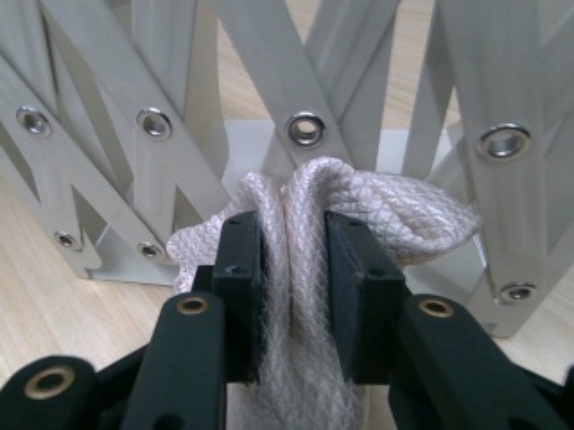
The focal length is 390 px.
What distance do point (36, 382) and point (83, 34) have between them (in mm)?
73

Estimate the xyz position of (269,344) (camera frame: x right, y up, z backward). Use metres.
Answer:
(-0.004, -0.026, -0.079)

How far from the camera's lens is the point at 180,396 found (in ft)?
0.16

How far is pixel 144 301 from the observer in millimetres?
169

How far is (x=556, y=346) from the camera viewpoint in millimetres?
152

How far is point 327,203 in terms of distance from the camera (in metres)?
0.09

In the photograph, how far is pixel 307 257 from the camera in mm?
86

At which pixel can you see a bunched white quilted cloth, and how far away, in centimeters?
(373, 203), 9.3 centimeters

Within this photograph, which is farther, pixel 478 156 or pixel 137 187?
pixel 137 187

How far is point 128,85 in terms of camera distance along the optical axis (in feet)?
0.30

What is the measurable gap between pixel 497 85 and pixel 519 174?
25mm

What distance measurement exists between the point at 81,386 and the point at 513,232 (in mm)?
108

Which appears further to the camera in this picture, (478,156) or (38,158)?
(38,158)

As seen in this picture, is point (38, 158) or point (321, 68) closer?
point (321, 68)

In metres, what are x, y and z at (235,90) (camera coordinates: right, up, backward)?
(-0.040, 0.095, -0.295)

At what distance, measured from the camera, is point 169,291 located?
172 millimetres

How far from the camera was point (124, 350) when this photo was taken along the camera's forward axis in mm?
153

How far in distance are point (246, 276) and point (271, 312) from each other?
0.054 feet
